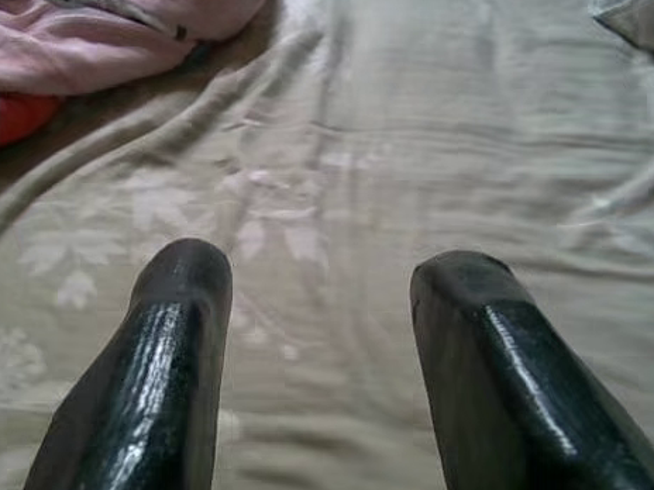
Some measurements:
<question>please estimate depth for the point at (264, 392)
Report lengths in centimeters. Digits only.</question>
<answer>34.2</answer>
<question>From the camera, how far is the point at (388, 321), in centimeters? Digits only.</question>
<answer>38.2</answer>
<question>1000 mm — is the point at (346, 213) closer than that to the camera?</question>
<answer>Yes.</answer>
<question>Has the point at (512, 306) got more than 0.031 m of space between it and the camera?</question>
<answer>Yes.</answer>
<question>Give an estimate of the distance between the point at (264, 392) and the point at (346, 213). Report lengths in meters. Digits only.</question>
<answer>0.156</answer>
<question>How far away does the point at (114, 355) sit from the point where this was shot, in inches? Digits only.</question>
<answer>2.5</answer>
